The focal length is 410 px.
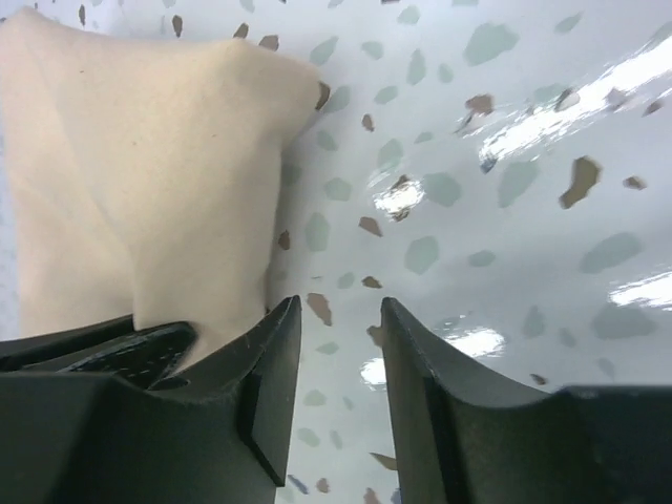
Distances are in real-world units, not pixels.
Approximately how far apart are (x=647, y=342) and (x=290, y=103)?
165mm

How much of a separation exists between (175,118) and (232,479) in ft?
0.426

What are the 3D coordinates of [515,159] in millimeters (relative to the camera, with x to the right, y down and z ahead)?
(68, -40, 164)

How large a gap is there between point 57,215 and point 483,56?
0.227 meters

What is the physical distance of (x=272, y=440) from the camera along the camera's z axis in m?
0.093

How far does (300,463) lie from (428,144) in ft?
0.659

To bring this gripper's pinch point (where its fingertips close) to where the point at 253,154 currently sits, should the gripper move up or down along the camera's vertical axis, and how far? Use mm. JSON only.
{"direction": "up", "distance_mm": 58}

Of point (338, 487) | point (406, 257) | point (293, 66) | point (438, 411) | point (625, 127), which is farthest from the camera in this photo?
point (338, 487)

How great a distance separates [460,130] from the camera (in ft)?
0.568

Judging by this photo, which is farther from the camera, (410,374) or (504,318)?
(504,318)

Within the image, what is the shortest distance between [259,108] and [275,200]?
0.136 ft

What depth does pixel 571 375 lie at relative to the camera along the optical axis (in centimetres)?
16.6

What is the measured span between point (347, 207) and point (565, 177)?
97mm

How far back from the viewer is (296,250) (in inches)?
8.96

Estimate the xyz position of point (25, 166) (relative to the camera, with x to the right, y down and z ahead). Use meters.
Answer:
(-0.175, -0.050, 0.224)

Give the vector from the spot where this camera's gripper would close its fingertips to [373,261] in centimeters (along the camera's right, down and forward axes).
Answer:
(1.6, -1.6, 5.5)

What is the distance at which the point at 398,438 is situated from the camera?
111 millimetres

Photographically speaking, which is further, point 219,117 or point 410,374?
point 219,117

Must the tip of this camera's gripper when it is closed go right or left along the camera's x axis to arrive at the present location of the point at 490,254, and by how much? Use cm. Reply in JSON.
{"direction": "right", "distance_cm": 6.4}

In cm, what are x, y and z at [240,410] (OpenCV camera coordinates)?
(-1.7, 2.4, 6.6)

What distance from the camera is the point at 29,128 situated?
8.35 inches

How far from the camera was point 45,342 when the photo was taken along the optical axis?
0.175 metres

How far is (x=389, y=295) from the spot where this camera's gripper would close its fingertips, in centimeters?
5.8

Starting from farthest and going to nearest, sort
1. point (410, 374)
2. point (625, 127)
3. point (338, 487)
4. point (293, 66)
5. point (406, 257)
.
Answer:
point (338, 487), point (406, 257), point (293, 66), point (625, 127), point (410, 374)

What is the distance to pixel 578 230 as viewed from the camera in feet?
0.514

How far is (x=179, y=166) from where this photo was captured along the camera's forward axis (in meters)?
0.158

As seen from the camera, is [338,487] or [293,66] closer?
[293,66]
